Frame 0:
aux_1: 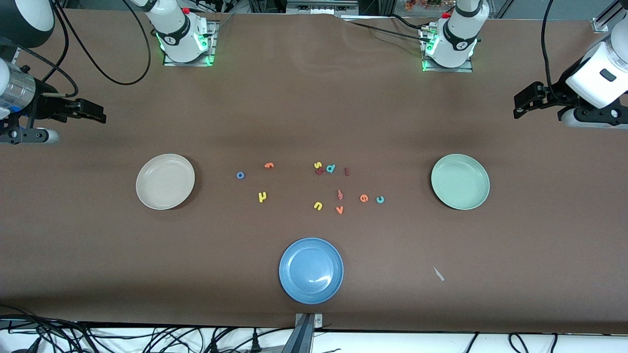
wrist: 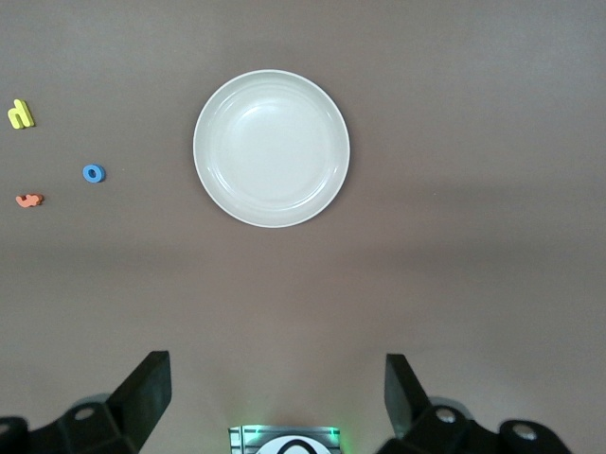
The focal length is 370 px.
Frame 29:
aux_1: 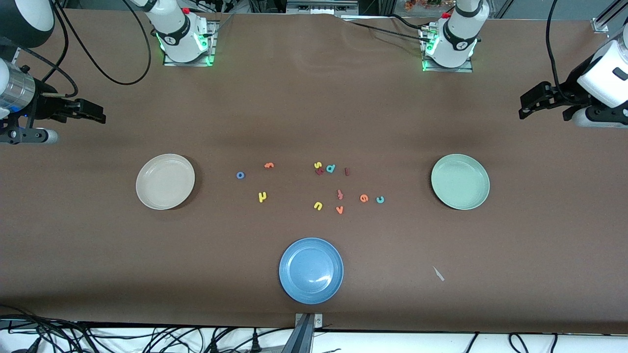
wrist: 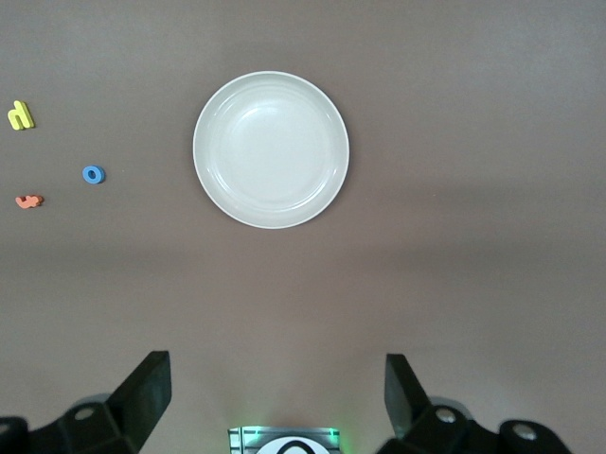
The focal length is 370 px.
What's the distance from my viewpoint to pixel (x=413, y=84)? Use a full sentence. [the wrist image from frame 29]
As far as I can tell, pixel (x=413, y=84) is 457 mm from the camera.

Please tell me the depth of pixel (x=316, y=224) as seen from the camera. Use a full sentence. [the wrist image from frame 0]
The distance between the camera and pixel (x=316, y=224) comes out to 520 mm.

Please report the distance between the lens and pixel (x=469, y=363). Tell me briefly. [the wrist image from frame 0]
Pixel (x=469, y=363) has a depth from the camera of 597 mm.

